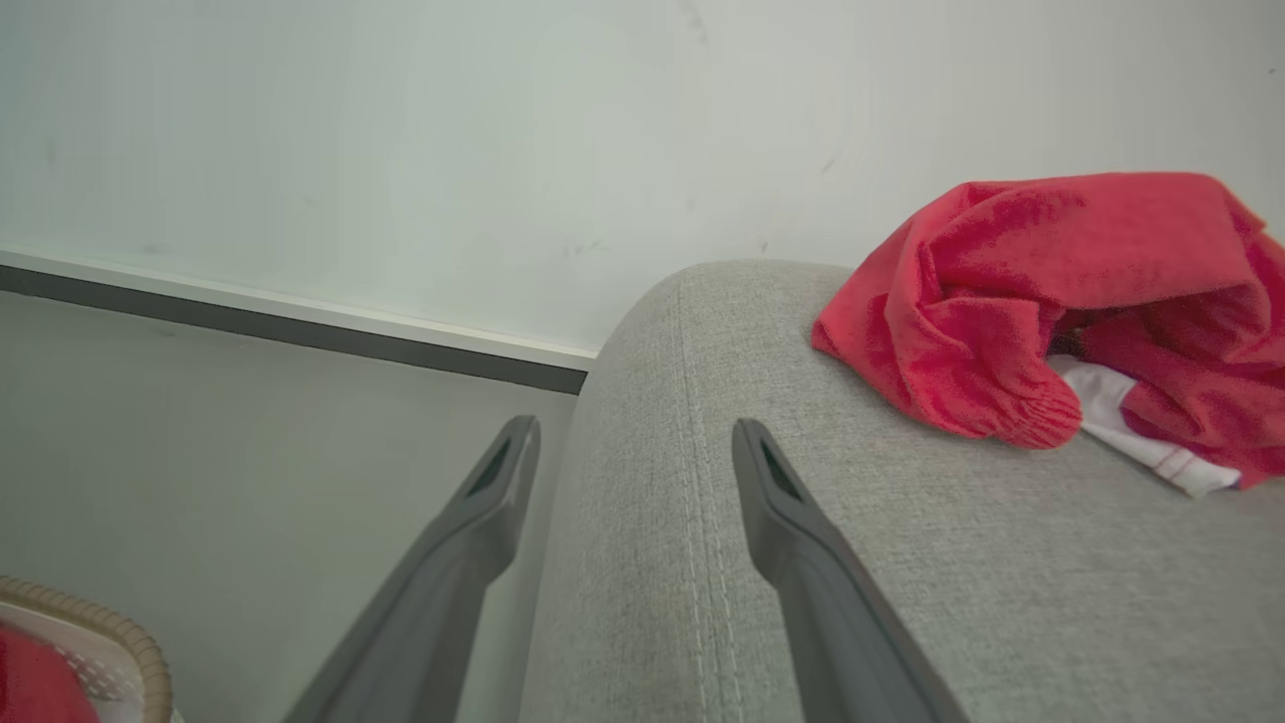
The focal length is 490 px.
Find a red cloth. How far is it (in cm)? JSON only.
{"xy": [1130, 257], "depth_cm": 13.5}
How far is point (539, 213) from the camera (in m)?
0.514
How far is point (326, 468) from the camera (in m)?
0.496
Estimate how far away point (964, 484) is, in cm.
14.9
